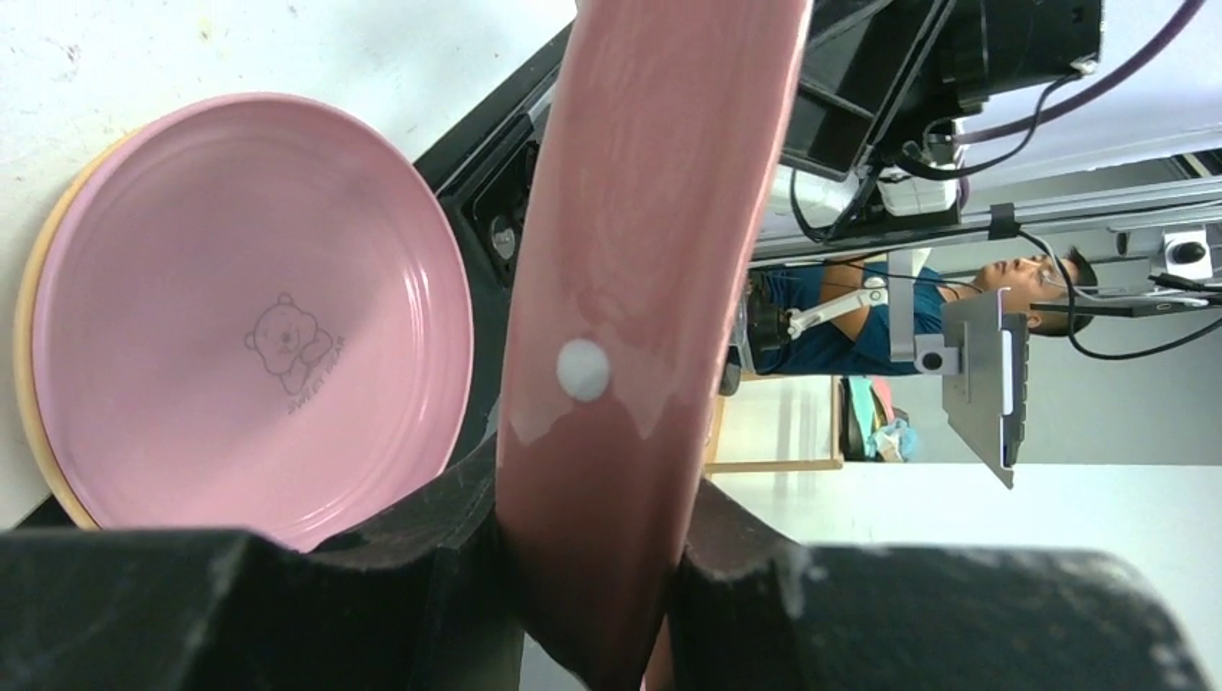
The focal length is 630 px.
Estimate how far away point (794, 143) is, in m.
0.216
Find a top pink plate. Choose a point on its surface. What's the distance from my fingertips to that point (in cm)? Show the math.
Where the fingertips would meet: pixel (586, 424), depth ≈ 14.9 cm
Top pink plate: pixel (252, 308), depth ≈ 25.5 cm
Forward = object depth − fingertip depth = 25.5 − 14.9 = 10.6 cm
Right of the fingertips ≈ -14.1 cm
Down from the fingertips ≈ -3.5 cm
Distance = √(forward² + right² + down²) = √(10.6² + (-14.1)² + (-3.5)²) = 18.0 cm
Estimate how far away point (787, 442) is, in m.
2.717
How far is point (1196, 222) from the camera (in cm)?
62.3
